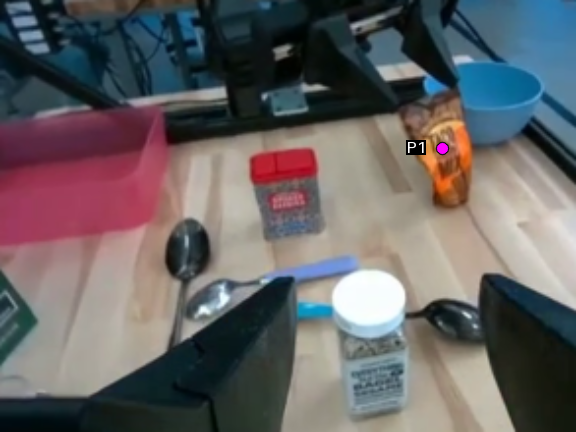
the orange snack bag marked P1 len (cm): 12
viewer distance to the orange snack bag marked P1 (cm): 50
